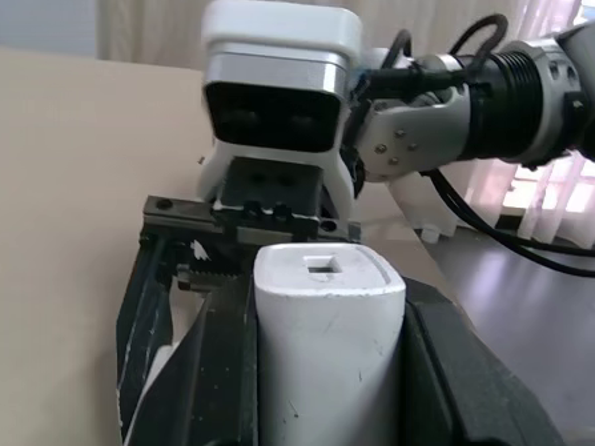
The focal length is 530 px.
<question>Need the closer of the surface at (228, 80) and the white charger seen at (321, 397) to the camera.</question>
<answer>the white charger seen at (321, 397)</answer>
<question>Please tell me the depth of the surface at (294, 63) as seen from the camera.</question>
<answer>15.3 cm</answer>
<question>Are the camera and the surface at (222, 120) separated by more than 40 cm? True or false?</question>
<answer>false</answer>
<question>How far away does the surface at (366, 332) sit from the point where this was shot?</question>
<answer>7.3 cm</answer>
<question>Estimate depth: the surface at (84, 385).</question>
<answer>17.1 cm</answer>
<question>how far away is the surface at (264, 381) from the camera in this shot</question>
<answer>7.6 cm</answer>
